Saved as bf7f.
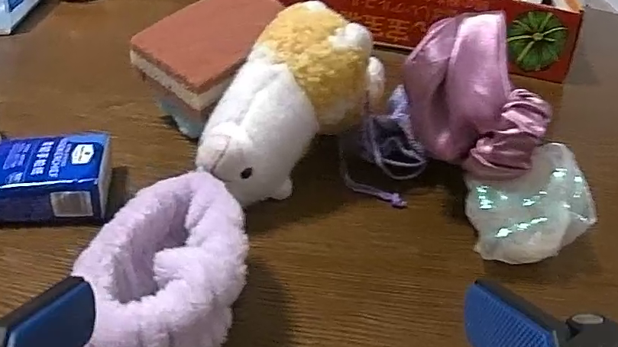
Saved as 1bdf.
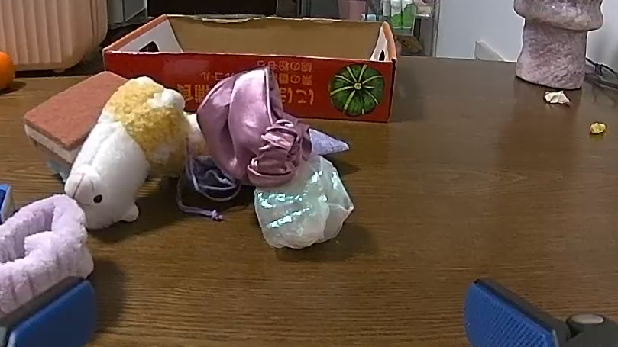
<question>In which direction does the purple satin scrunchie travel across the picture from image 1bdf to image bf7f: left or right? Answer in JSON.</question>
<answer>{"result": "right"}</answer>
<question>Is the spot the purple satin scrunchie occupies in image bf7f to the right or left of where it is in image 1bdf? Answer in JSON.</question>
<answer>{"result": "right"}</answer>
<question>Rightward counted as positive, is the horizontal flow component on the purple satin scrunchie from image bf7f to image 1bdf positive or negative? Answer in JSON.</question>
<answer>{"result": "negative"}</answer>
